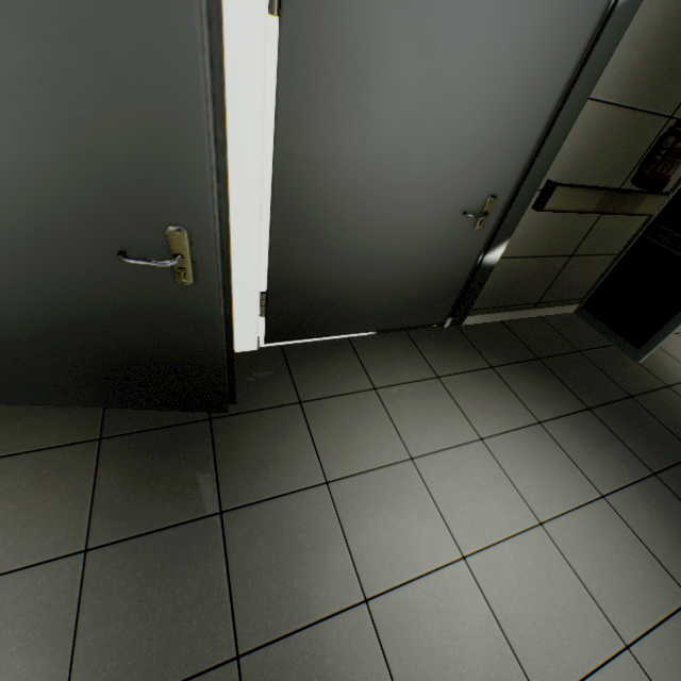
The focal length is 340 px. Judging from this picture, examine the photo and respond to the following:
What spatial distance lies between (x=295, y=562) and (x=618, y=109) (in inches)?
116

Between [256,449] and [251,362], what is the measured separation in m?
0.61

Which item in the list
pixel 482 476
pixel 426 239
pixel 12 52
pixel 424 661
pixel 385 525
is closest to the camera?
pixel 12 52

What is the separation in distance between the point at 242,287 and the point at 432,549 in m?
1.62

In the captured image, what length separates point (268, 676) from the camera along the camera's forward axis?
1.17 m

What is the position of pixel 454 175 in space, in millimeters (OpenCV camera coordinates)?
(632, -914, 1882)

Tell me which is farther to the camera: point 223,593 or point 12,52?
point 223,593

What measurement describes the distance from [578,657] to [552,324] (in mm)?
2543

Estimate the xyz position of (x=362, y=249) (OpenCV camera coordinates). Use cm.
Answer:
(13, -54, 201)

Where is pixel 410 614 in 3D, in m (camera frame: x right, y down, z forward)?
(0.28, 1.10, 1.37)

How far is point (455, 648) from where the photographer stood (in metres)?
1.32

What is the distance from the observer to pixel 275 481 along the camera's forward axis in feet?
5.43

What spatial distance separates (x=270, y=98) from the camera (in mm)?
1362

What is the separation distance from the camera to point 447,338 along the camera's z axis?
2.73 m

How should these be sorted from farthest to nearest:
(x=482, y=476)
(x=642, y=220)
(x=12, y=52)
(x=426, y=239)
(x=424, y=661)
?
1. (x=642, y=220)
2. (x=426, y=239)
3. (x=482, y=476)
4. (x=424, y=661)
5. (x=12, y=52)

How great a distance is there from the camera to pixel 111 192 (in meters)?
1.04

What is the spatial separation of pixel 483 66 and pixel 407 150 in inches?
18.2

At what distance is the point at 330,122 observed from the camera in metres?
1.49

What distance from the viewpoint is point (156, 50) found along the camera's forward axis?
824 millimetres

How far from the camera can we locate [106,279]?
1.24 meters

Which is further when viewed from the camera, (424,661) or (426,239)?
(426,239)

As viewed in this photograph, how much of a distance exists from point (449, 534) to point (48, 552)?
1.67 meters

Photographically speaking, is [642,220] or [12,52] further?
[642,220]
